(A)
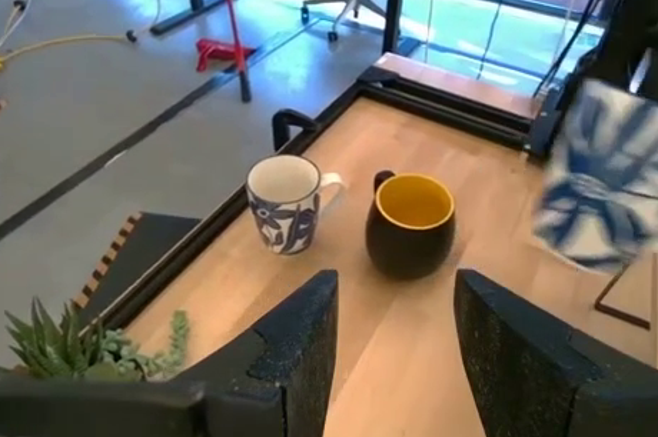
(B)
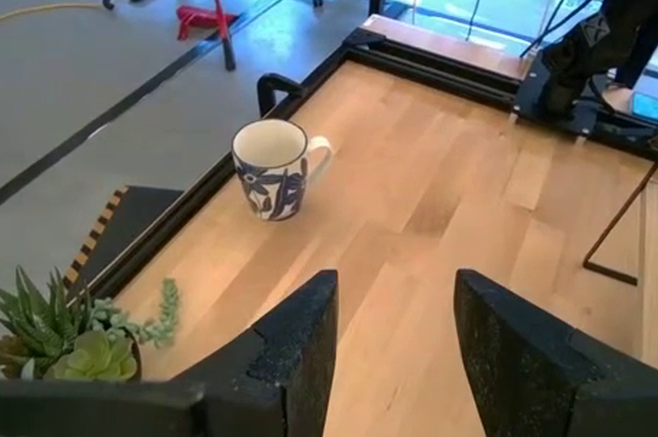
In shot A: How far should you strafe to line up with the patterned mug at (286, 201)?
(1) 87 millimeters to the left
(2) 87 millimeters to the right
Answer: 1
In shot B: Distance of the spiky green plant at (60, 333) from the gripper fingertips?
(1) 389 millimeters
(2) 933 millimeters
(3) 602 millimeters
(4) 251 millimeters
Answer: 1
